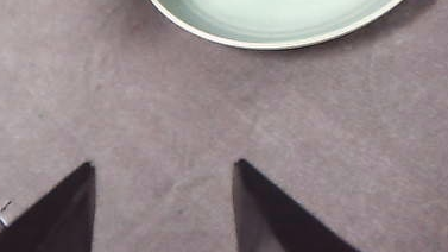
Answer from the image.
400 millimetres forward along the gripper axis — would that still leave it short of the green plate at 247,11?
Nope.
